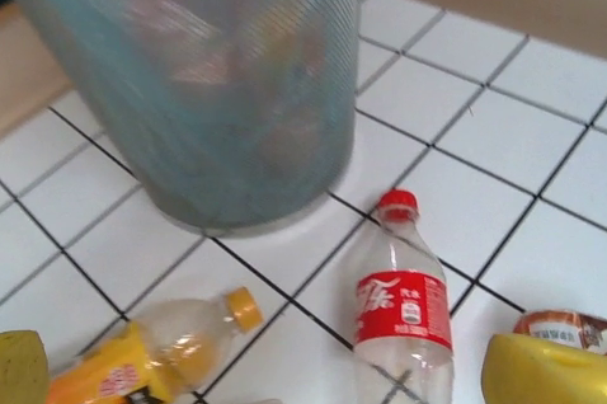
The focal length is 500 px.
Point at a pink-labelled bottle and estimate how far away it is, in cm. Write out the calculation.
Location: (404, 356)
Opposite edges: (356, 335), (450, 331)
Apparent size = sqrt((450 - 356)**2 + (335 - 331)**2) = 94 px
True size ~ 5.8 cm
Distance from the camera = focal length * true size / apparent size = 500 * 5.8 / 94 = 30.9 cm
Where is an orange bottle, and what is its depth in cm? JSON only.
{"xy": [173, 348], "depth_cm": 33.6}
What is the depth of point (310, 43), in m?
0.297
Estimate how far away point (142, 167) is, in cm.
39.9
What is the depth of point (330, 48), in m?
0.313
